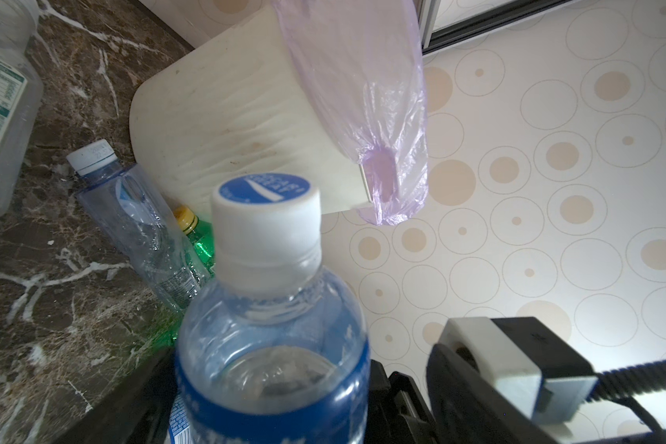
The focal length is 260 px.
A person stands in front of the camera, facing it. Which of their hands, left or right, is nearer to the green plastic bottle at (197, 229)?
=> Right
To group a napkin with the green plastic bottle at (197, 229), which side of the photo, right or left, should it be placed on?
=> Left
